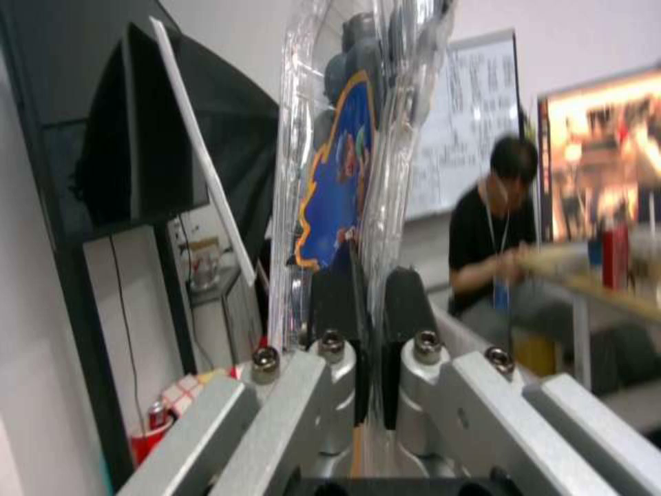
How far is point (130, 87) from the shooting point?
0.944 meters

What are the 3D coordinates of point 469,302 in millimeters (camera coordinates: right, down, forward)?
(680, 186, 1656)

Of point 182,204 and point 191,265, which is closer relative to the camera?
point 182,204

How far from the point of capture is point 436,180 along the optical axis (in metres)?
2.502

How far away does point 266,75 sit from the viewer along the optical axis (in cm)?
238.7

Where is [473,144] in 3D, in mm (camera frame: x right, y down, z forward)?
(1042, -601, 2457)

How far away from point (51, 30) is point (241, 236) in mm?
655

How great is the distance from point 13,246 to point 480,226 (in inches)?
66.88

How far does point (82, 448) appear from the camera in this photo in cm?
80.2

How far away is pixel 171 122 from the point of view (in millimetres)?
1165

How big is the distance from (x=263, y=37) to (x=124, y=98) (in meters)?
1.669

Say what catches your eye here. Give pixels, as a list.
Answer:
- takeout container (351, 159)

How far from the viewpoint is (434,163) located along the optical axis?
247.8 cm

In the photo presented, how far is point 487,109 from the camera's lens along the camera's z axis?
241.9cm

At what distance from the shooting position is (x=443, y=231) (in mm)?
2780

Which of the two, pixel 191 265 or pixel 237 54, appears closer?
pixel 191 265

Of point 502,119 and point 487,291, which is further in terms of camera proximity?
point 502,119

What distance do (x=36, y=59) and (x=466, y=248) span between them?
5.416 ft
